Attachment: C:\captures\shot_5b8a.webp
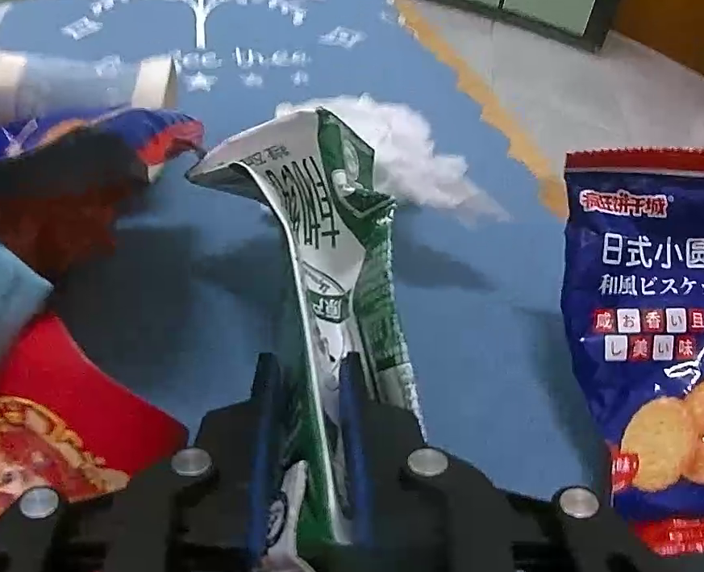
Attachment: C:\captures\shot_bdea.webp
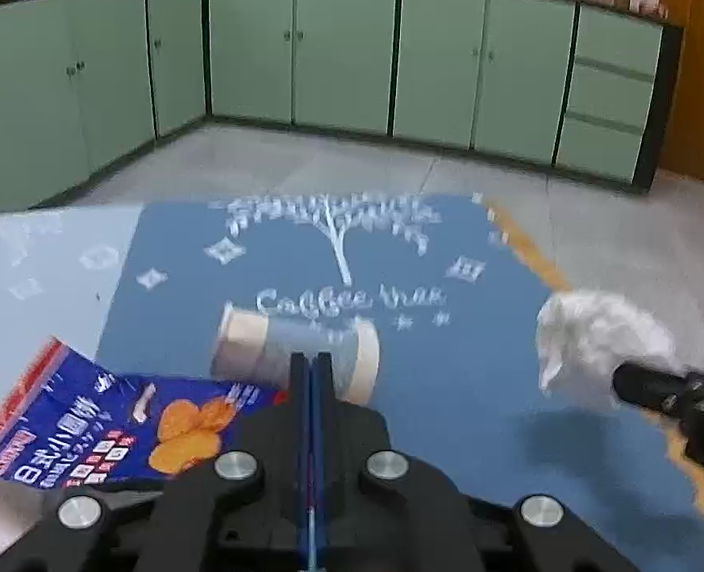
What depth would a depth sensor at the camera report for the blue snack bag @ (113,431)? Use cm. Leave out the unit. 18.0
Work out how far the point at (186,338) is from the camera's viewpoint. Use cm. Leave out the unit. 29.8
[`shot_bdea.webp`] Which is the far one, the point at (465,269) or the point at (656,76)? point at (656,76)
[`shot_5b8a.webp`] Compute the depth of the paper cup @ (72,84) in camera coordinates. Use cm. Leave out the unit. 14.3
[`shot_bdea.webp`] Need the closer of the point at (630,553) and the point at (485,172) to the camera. point at (630,553)
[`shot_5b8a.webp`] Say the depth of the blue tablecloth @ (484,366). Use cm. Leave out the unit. 16.7
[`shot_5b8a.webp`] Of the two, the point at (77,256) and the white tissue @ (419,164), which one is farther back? white tissue @ (419,164)
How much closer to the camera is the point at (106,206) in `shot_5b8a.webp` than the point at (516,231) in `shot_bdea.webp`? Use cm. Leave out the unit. 33.6
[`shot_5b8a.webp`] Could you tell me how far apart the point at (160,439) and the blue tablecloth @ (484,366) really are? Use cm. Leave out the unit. 11.3
